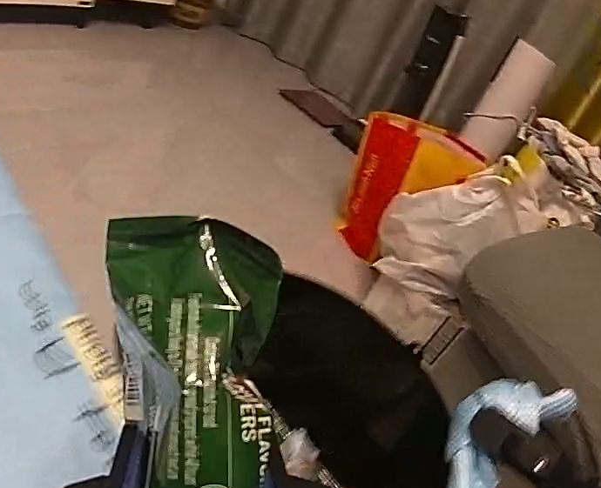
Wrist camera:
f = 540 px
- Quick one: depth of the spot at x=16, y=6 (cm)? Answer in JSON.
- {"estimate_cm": 159.1}
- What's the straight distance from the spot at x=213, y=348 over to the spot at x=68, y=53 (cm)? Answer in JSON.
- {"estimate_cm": 177.3}
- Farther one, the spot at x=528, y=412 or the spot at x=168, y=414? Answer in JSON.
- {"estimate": "spot at x=528, y=412"}
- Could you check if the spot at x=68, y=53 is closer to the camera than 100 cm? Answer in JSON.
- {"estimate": false}
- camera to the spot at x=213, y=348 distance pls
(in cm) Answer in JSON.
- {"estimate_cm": 9.7}
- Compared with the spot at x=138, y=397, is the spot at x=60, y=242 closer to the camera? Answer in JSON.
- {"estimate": false}
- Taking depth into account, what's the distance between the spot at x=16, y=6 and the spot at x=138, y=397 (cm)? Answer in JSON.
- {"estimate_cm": 197.9}
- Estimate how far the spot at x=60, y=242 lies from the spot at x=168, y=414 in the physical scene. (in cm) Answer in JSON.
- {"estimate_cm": 91.7}
